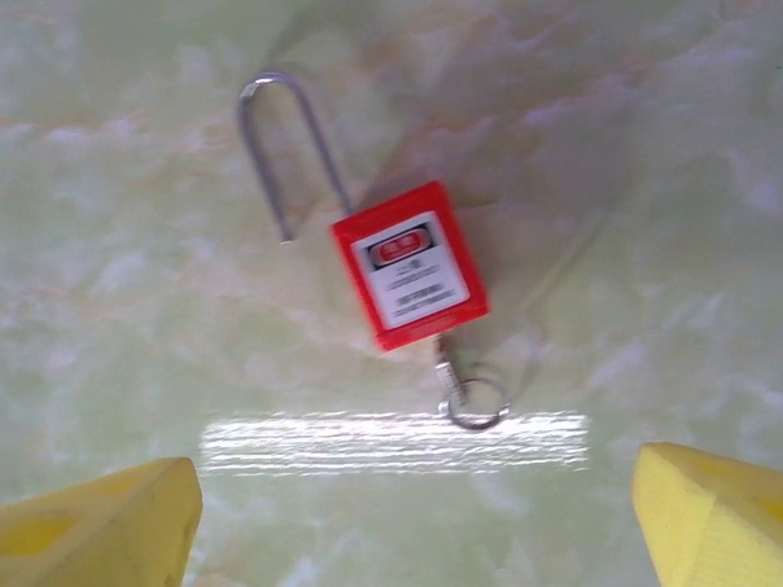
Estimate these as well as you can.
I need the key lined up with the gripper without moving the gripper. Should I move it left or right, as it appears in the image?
Left

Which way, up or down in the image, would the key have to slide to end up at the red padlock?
Up

